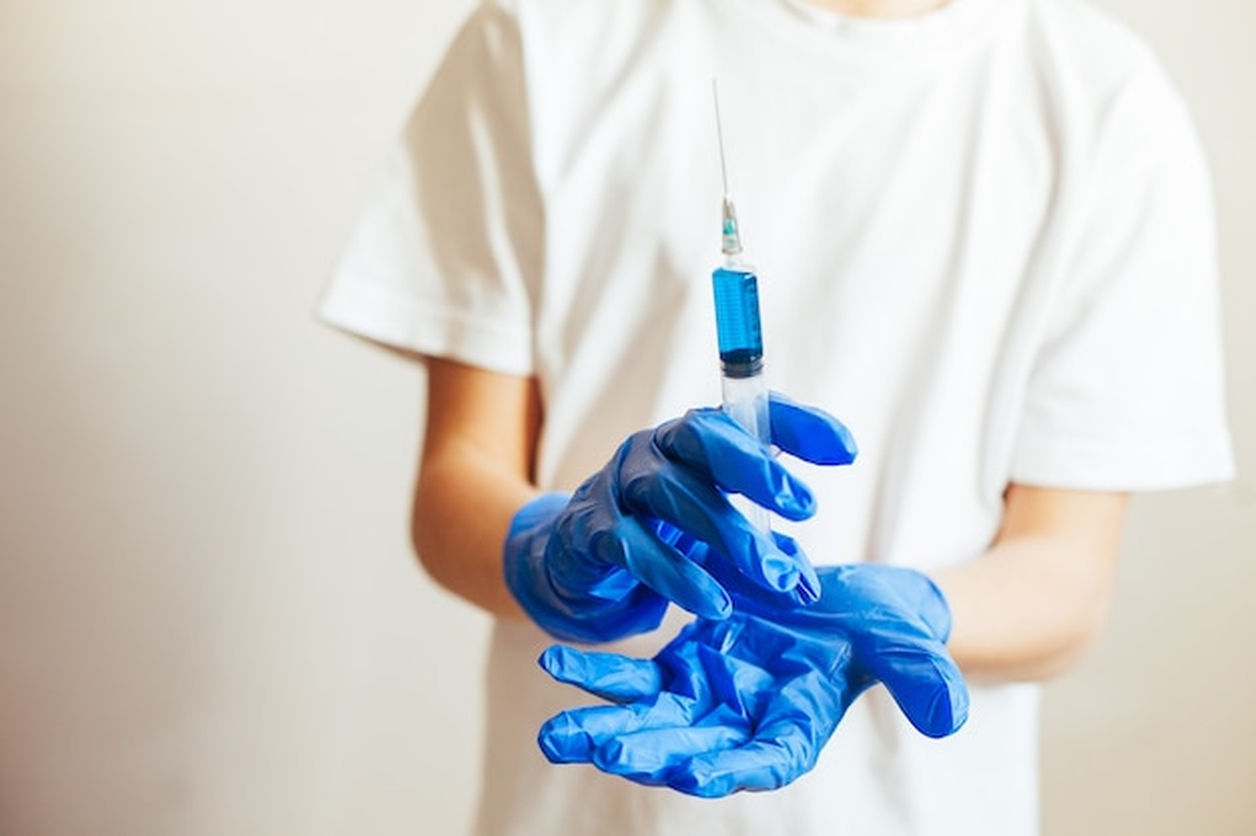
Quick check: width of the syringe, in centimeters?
1.3 cm.

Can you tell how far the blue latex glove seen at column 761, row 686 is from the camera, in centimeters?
76.5 cm.

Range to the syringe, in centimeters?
71.3 cm.

